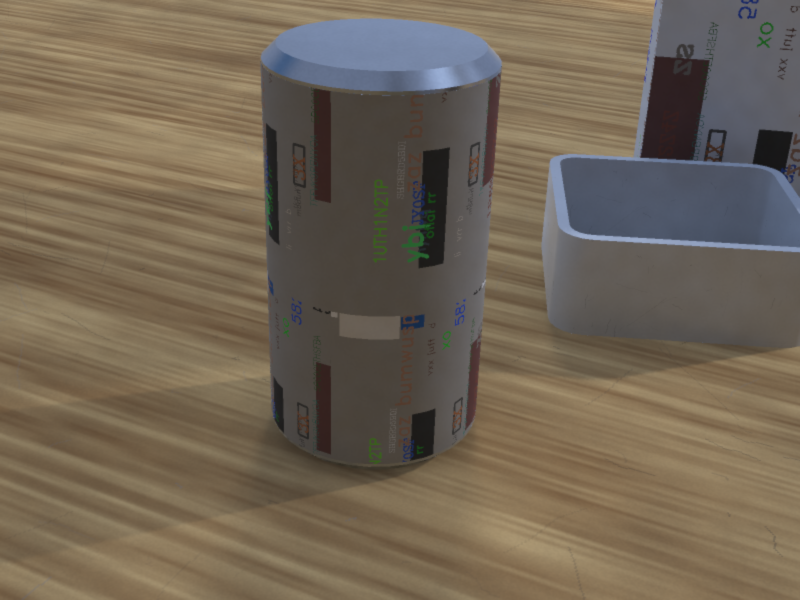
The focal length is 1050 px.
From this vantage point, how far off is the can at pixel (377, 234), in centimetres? 27.7 cm
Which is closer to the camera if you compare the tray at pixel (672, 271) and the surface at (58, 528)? the surface at (58, 528)
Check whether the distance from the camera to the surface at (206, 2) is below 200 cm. yes
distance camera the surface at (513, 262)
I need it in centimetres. 45.1 cm
